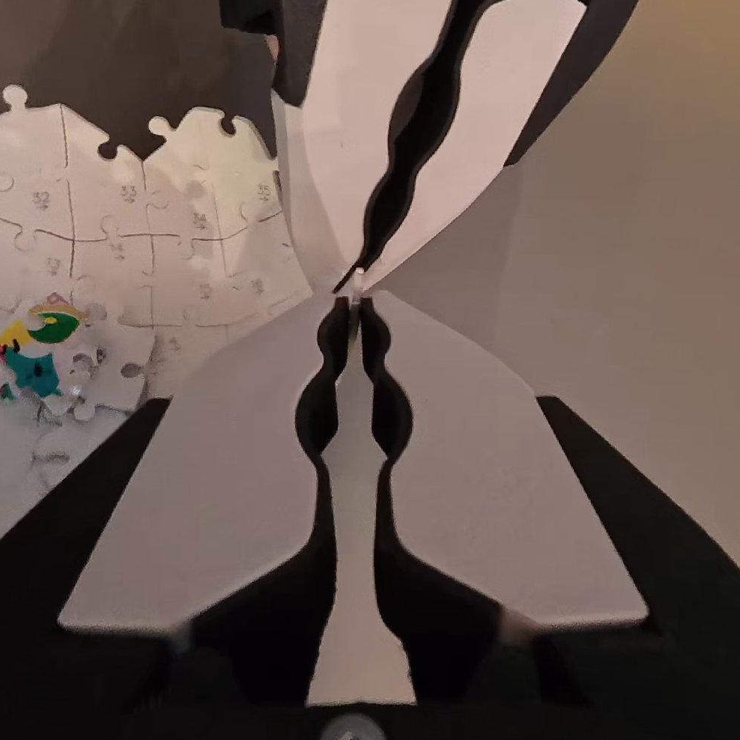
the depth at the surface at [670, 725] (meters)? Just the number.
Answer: 0.058
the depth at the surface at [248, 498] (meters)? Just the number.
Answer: 0.079
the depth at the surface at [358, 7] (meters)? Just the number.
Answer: 0.116
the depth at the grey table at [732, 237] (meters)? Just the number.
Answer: 0.276
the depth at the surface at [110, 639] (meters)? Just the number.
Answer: 0.065
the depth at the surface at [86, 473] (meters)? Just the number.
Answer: 0.083
